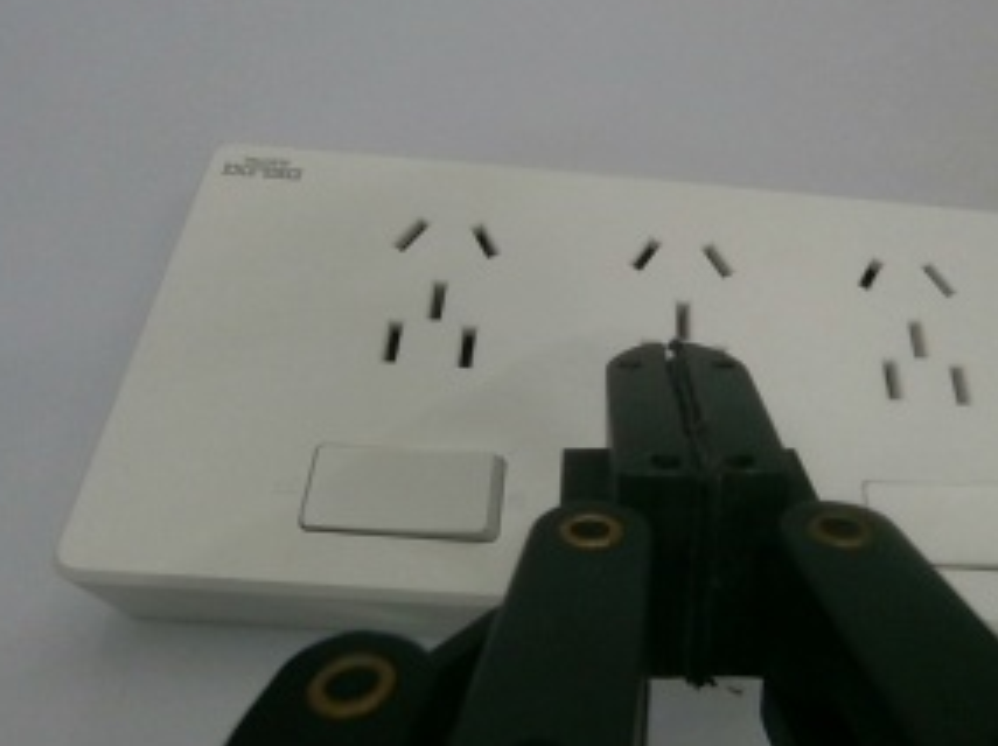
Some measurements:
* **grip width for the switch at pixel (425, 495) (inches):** 0.5
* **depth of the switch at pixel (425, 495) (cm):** 11.6
